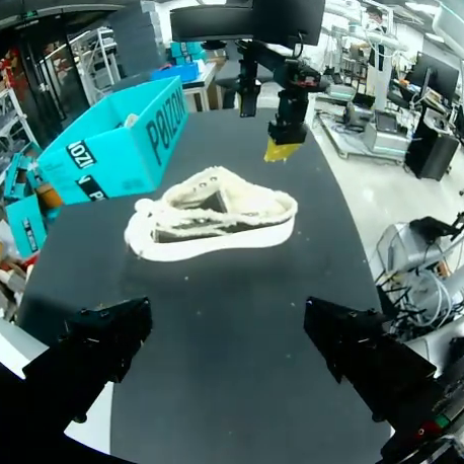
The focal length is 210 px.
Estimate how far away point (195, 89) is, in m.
1.124
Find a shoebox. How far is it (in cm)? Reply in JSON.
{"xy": [102, 159], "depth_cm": 34.6}
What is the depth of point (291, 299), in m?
0.269
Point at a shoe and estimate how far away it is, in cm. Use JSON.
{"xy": [208, 225], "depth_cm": 26.9}
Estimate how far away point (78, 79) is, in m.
2.205
